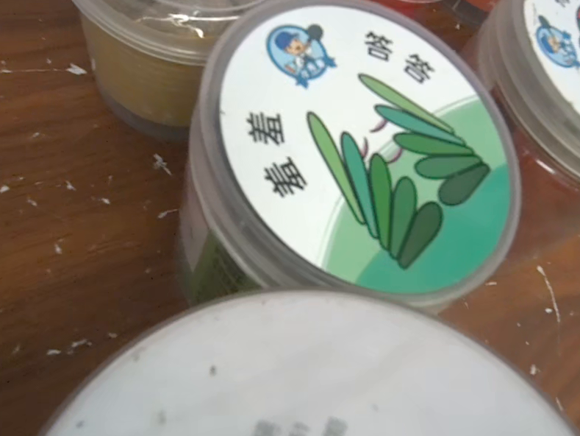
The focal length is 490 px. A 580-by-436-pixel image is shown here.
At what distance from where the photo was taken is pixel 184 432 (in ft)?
0.237

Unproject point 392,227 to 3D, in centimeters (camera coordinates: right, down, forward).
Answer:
(2.3, 0.2, 11.1)

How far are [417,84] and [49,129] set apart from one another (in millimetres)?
135

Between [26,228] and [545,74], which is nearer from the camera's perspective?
[545,74]

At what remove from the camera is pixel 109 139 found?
0.633 ft

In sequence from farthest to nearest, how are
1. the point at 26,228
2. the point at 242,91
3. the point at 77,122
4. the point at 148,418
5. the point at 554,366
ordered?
the point at 554,366 > the point at 77,122 > the point at 26,228 > the point at 242,91 > the point at 148,418

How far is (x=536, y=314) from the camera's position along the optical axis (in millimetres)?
222

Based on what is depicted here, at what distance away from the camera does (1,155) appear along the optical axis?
7.03 inches

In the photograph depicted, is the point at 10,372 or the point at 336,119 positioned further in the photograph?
the point at 10,372

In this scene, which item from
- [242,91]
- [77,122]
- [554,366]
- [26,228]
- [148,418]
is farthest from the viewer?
[554,366]

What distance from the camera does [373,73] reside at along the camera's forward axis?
127mm

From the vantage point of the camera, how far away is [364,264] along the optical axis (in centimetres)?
10.5

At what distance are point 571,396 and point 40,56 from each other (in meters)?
0.257

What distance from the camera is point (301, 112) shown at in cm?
11.6

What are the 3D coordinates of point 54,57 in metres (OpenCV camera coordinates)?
(-0.092, -0.058, 0.200)

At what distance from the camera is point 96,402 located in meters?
0.072

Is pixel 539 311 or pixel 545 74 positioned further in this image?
pixel 539 311

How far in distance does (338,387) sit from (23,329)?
0.394 ft

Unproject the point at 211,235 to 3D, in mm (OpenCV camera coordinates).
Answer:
(-18, 4, 117)

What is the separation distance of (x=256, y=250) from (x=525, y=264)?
17.3 centimetres

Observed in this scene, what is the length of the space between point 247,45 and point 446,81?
0.055 meters

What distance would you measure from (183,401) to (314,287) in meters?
0.038

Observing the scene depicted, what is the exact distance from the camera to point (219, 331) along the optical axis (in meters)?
0.085
